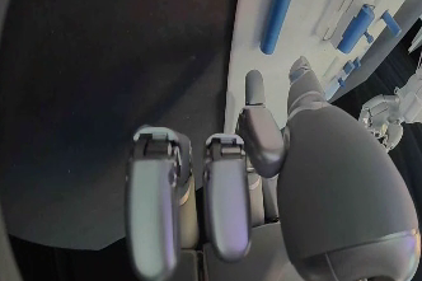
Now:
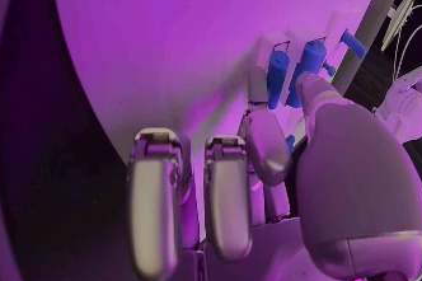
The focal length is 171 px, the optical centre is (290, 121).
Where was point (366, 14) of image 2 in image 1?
[403, 5]
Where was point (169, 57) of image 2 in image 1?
out of view
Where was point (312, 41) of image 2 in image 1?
[366, 4]
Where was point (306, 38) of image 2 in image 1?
[364, 0]
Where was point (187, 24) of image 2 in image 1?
out of view
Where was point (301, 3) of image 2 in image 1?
out of view
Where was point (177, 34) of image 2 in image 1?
out of view
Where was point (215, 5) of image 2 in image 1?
out of view
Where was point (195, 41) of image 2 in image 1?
out of view
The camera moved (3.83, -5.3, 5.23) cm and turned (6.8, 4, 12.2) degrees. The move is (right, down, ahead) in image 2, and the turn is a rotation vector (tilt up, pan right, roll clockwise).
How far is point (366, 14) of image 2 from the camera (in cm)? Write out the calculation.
Match in image 1: (403, 5)
Lens distortion: too large to triangulate
Depth: about 33.1 cm
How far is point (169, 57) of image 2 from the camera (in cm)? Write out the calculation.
Match in image 1: out of view, so can't triangulate
Depth: about 7.4 cm
